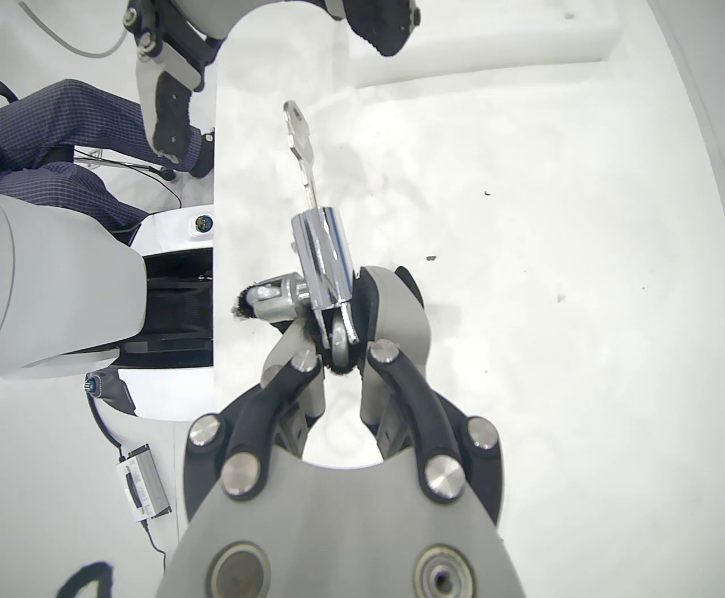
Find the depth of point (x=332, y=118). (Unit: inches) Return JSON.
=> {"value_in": 14}
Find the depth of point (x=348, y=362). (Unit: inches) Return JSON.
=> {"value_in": 4}
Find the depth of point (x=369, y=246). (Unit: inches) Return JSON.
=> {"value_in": 13}
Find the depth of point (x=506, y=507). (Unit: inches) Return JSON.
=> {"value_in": 10}
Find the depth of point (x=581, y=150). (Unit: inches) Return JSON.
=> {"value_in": 11}
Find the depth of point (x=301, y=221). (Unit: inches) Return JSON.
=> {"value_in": 4}
